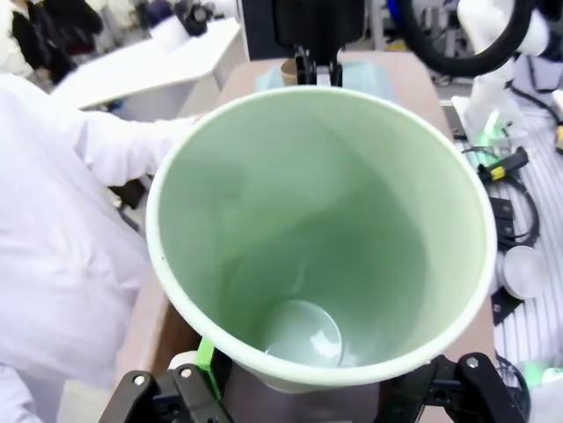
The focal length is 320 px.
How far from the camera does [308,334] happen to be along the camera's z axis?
0.186 m

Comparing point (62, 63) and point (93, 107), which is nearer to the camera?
point (93, 107)

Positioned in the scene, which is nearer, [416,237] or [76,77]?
[416,237]

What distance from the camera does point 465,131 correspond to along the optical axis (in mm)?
815

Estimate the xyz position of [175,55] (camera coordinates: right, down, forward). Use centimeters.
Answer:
(-44.7, -68.1, 118.6)

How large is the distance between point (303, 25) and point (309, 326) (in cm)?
19.1

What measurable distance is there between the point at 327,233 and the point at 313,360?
79mm

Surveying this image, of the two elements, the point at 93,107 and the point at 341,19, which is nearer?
the point at 341,19

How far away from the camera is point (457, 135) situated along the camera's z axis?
2.671 ft

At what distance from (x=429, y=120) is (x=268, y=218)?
25.94 inches

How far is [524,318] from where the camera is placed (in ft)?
1.623

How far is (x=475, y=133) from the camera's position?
0.798 meters

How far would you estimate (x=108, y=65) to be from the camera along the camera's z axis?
4.449ft

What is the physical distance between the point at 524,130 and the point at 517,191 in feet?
0.795

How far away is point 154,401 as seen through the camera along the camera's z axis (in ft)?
0.276

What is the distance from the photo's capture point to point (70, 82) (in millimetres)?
1395

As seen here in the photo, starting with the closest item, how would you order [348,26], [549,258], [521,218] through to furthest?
[348,26]
[549,258]
[521,218]

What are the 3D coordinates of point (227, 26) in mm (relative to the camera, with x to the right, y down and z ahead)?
(-245, -863, 1272)

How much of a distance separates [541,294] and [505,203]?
0.241 meters

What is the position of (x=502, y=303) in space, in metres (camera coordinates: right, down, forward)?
(0.445, 0.175, 0.518)

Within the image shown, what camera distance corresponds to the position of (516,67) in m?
1.603

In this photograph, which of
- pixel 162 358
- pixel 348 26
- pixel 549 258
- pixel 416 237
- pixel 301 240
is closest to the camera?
pixel 416 237

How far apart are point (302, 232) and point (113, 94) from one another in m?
1.263
